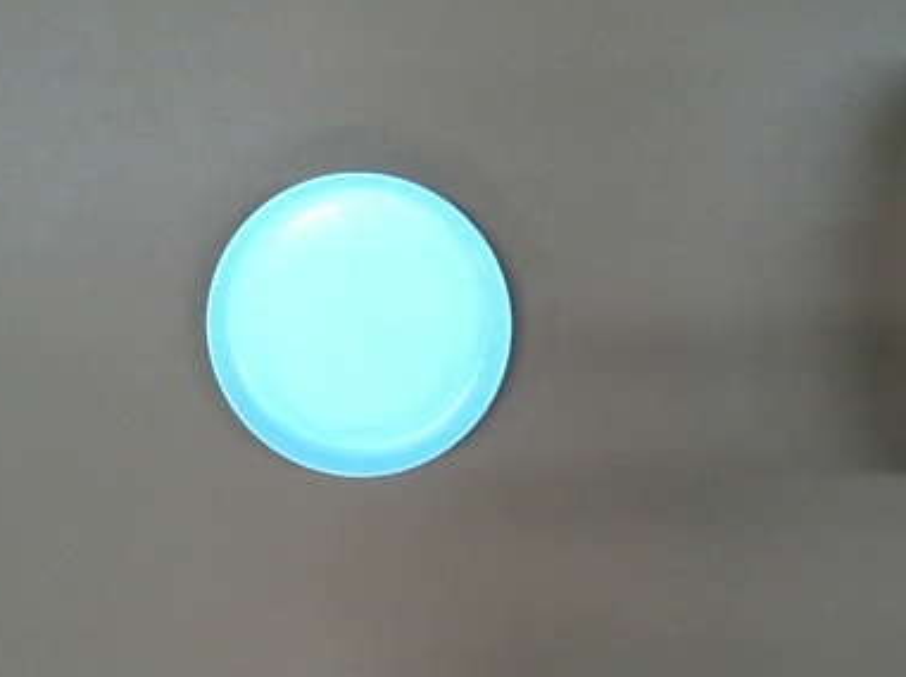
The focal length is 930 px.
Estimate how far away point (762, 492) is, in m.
0.601
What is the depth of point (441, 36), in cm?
54.3
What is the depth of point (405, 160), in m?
0.558
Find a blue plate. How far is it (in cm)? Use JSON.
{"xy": [360, 302], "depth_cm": 57.3}
